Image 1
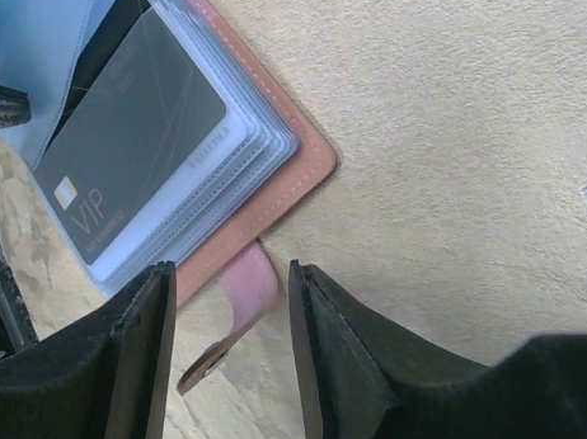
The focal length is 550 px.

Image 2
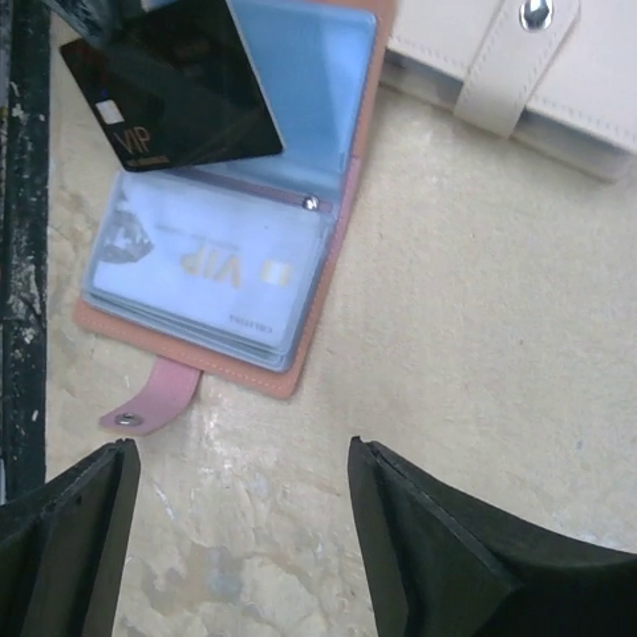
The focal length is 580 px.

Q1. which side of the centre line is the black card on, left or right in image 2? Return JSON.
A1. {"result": "left"}

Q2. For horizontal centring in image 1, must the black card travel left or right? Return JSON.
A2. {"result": "right"}

